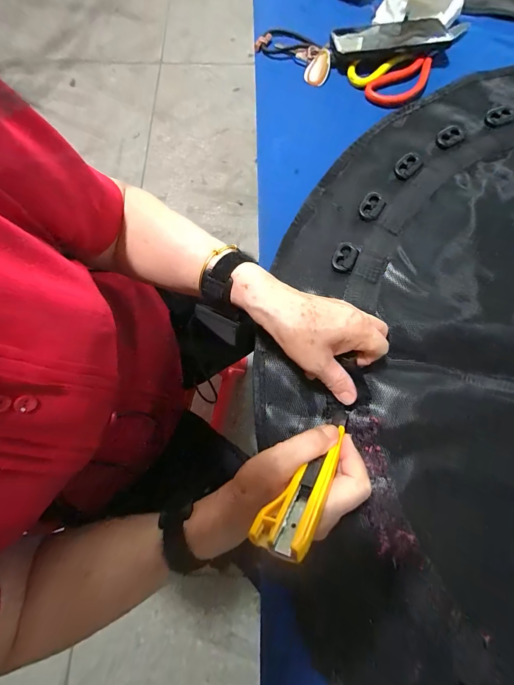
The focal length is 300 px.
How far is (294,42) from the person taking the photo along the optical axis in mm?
431

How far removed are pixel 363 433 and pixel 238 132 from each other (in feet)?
4.444

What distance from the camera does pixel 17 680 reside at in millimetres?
903

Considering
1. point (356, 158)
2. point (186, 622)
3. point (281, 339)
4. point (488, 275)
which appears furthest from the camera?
point (186, 622)

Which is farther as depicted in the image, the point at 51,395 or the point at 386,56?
the point at 386,56

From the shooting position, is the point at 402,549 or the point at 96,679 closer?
the point at 402,549

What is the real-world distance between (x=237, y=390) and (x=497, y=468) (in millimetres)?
813

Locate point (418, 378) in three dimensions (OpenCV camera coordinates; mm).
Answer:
(178, 39, 323)

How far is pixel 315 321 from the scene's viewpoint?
0.893 ft

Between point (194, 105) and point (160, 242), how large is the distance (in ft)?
4.428

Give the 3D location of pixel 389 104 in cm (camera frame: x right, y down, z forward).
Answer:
(18.9, -33.7, 40.4)

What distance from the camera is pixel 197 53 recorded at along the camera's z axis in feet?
4.552

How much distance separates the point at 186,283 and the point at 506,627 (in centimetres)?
44.8

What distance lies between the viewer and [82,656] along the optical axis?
99.3 centimetres

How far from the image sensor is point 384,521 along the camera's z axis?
298 mm

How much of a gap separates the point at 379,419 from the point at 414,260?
0.629 feet

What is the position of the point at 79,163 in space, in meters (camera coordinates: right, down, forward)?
(-0.151, -0.155, 0.267)

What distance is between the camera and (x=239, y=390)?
3.446 feet

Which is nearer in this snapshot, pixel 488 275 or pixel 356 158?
pixel 488 275

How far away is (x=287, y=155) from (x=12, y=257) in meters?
0.348

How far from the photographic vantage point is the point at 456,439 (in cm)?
30.6

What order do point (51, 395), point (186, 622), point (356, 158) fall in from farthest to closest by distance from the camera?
1. point (186, 622)
2. point (356, 158)
3. point (51, 395)

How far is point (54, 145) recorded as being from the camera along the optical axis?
249 mm
